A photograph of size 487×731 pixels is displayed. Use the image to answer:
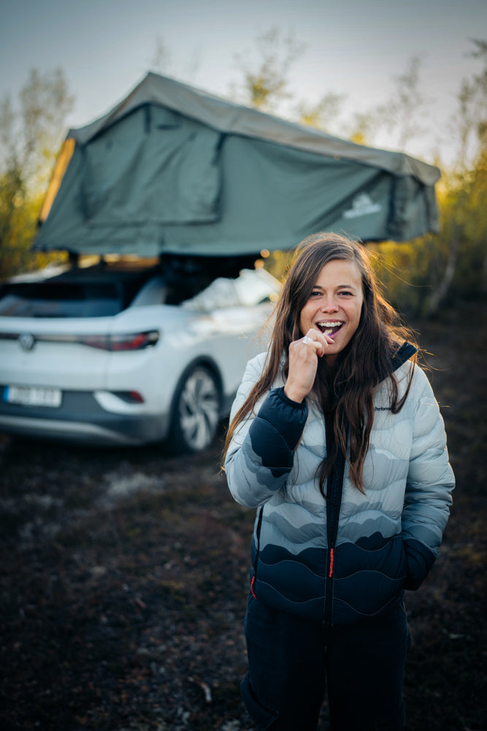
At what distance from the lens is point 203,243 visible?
4.39m

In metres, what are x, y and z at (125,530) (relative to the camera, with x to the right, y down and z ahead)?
(-0.78, 1.08, 3.32)

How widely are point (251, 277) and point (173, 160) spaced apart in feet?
5.41

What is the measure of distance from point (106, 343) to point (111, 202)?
1.55 meters

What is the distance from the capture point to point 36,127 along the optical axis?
6.39m

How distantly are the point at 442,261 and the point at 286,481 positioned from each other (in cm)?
1332

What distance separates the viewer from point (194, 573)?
291 cm

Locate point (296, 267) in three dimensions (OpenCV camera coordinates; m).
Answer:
(0.16, -0.29, 1.50)

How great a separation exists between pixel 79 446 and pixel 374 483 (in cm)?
389

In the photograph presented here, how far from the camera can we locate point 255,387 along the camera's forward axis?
1.50 m

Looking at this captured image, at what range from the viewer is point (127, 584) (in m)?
2.80

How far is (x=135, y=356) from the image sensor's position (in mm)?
3875

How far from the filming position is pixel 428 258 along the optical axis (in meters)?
12.7

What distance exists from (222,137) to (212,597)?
11.6 ft

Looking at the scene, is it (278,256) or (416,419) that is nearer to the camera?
(416,419)

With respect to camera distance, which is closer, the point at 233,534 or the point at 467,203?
the point at 233,534

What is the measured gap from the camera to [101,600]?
2.66 m

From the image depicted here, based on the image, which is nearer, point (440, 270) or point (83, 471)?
point (83, 471)

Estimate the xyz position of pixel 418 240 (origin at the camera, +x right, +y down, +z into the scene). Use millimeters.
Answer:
(4285, -3062, 12398)

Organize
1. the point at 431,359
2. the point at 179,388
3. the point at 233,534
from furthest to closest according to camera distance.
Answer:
1. the point at 431,359
2. the point at 179,388
3. the point at 233,534

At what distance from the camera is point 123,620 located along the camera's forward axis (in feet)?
8.27

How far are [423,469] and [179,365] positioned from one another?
2.91 m

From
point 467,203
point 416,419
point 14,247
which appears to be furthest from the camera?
point 467,203
